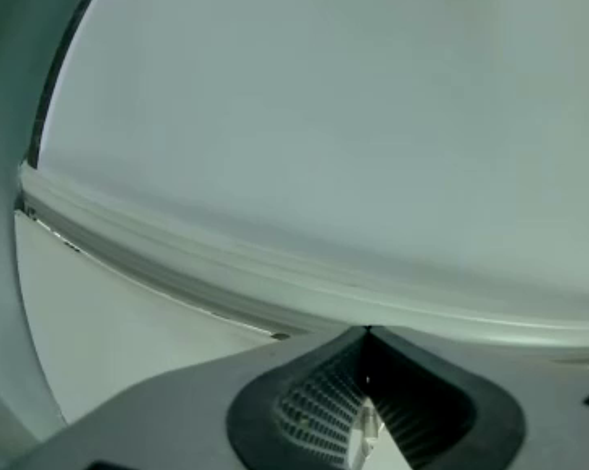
Depth to point <192, 282>, please. A rough figure will do. Reply in plain English.
=> From the viewpoint of this photo, point <192, 282> is 398 mm away.
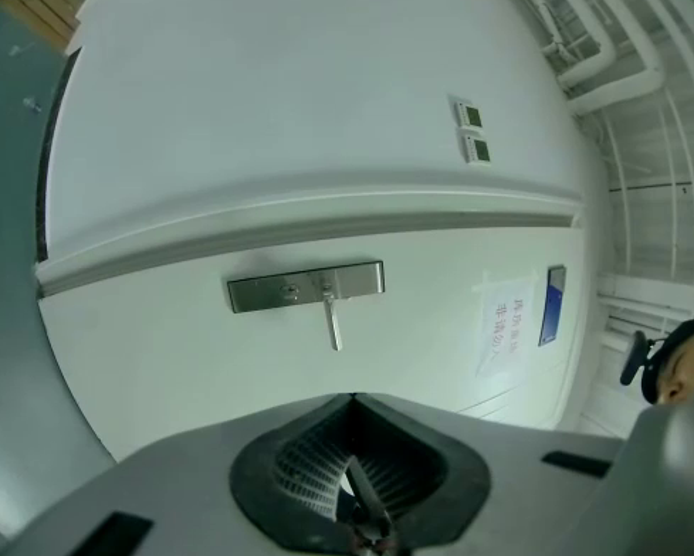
Depth to point <470, 192>, please. A rough figure will do. Reply in plain English.
=> From the viewpoint of this photo, point <470, 192> is 555 mm away.
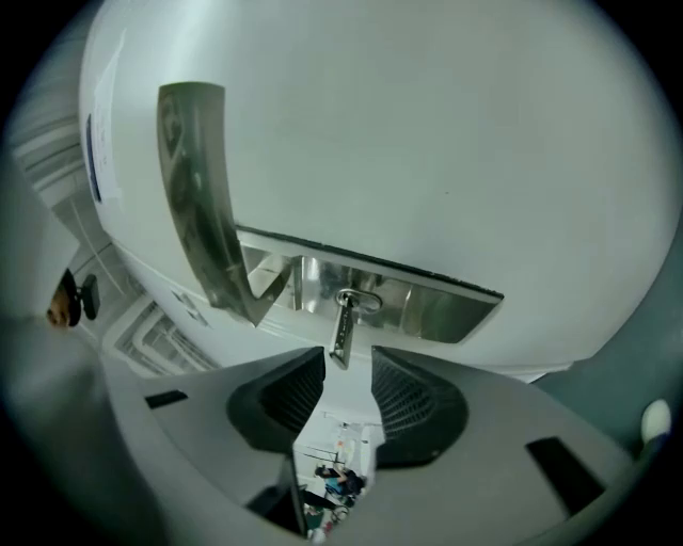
Depth to point <415, 367>, please. A rough figure will do. Reply in plain English.
=> From the viewpoint of this photo, point <415, 367> is 67 mm away.
